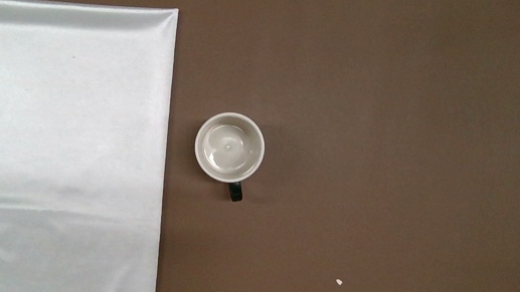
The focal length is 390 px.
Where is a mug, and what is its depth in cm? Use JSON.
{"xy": [228, 144], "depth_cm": 61.4}
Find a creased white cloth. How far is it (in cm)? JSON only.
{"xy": [31, 104], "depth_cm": 61.3}
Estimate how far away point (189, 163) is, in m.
0.62
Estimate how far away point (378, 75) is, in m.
0.61
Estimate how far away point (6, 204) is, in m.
0.62
